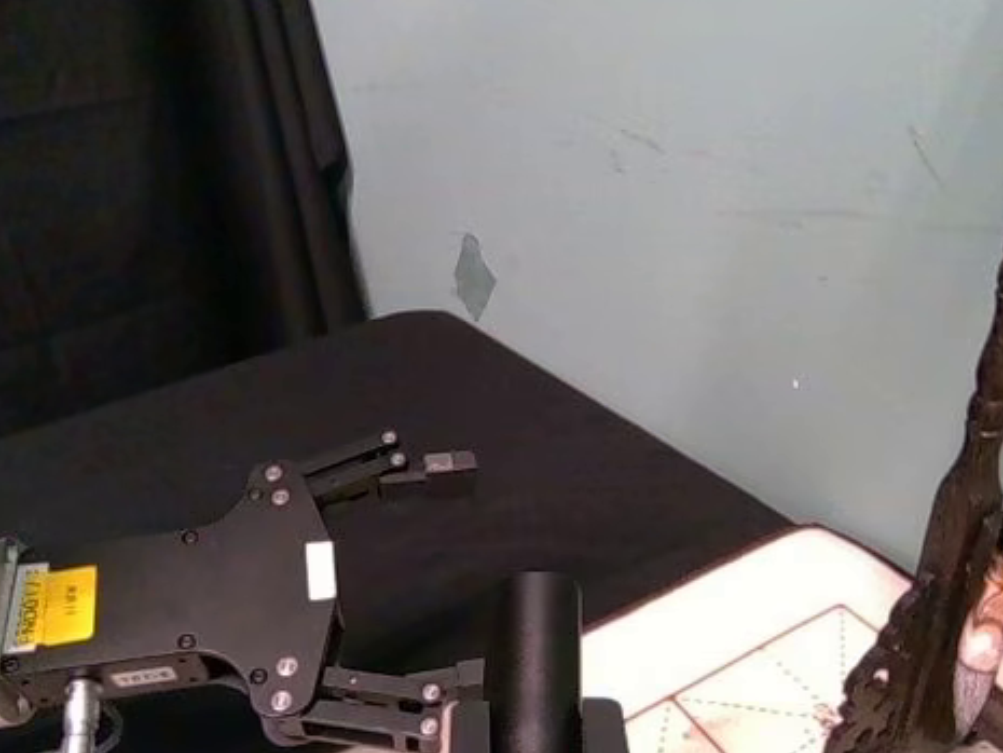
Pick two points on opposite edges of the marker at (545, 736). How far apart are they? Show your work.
Physical size: about 1.6 cm
Edge pixels: (492, 736), (579, 736)
Size in pixels = 579 - 492 = 87 px
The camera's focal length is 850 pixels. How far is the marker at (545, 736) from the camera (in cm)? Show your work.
Depth = focal length * physical size / size in pixels = 850 * 1.6 / 87 = 15.6 cm
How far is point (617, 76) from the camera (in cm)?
46.5
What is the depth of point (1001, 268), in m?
0.220
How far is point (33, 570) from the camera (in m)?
0.253
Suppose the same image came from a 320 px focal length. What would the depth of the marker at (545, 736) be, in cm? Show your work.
Depth = focal length * physical size / size in pixels = 320 * 1.6 / 87 = 5.9 cm
